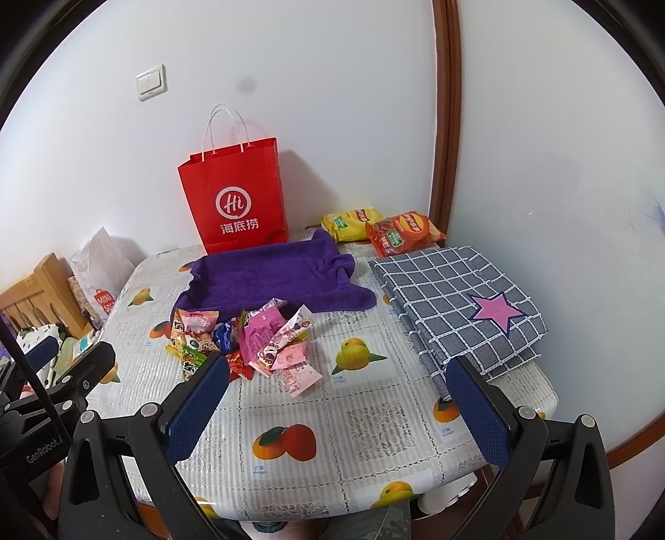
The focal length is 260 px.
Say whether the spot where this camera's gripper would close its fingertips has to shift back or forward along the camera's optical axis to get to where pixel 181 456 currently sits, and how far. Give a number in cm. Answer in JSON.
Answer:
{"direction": "back", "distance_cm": 7.1}

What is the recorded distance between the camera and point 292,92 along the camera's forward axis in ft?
1.661

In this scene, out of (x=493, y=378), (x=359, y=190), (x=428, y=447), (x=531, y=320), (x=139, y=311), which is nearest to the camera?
(x=428, y=447)

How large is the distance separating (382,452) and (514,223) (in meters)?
0.553

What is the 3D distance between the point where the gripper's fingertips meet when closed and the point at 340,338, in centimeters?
29.5

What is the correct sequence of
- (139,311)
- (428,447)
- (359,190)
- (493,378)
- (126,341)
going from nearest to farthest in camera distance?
1. (428,447)
2. (493,378)
3. (126,341)
4. (139,311)
5. (359,190)

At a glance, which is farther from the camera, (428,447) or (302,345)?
(302,345)

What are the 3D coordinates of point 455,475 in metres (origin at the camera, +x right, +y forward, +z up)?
(0.151, 0.230, -0.246)

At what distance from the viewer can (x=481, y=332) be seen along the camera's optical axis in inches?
14.37

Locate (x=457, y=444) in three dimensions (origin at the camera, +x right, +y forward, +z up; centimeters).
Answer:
(15.8, 25.8, -21.1)

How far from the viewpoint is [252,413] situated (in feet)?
1.018

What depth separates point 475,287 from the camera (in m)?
0.467

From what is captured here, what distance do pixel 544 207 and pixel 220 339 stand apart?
66.8 centimetres

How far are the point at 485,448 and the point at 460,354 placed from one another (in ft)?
1.002

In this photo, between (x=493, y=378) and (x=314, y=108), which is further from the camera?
(x=314, y=108)

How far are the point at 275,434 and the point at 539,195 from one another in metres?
0.643

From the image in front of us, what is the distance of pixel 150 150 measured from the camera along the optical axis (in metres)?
0.496

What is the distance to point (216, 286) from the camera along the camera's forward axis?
0.536 meters

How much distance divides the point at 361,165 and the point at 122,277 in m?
0.809

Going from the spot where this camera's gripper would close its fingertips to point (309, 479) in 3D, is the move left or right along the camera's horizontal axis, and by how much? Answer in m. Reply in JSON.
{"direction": "left", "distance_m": 0.035}

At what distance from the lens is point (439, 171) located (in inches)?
27.11

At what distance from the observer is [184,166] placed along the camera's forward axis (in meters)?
0.449

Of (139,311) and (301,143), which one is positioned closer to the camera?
(139,311)

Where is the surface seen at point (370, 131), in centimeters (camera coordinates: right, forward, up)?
(9.3, 61.2, 41.6)

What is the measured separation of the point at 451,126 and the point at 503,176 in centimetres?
23.3

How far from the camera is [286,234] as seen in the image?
644mm

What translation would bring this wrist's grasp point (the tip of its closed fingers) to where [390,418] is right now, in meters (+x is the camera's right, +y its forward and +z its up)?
(0.071, 0.173, -0.144)
